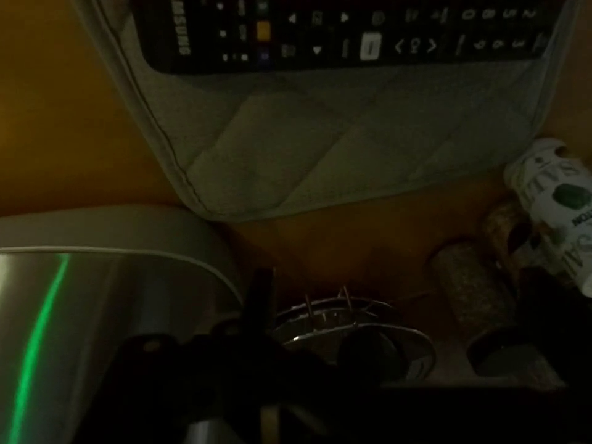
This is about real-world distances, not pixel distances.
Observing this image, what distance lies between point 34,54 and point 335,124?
0.13 meters

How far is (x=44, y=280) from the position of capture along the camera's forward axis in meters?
0.20

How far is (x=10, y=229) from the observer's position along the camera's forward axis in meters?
0.21

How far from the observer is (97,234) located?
217mm

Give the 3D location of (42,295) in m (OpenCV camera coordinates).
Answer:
(-0.109, 0.032, 0.199)

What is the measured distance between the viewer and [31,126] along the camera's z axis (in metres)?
0.21

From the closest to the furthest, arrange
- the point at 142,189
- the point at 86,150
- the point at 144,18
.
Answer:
the point at 144,18 → the point at 86,150 → the point at 142,189

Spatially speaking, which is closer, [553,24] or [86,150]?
[553,24]

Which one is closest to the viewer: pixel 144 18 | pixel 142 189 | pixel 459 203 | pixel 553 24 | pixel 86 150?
pixel 144 18

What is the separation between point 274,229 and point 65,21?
0.16 metres

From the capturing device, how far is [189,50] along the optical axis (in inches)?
6.59

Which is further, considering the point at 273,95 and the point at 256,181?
the point at 256,181

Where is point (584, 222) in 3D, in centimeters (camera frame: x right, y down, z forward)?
(14.7, 0.0, 22.5)

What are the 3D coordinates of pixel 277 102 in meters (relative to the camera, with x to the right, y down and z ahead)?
(-0.009, -0.057, 0.217)

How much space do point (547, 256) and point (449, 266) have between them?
68mm

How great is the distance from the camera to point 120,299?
0.683 feet

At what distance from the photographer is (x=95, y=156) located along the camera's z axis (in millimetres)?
228

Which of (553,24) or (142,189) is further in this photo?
(142,189)

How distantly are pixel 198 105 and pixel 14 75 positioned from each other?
75mm

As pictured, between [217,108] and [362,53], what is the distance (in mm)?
73

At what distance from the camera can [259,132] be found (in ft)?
0.74

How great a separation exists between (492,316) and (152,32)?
24.6cm

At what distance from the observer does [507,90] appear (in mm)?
231
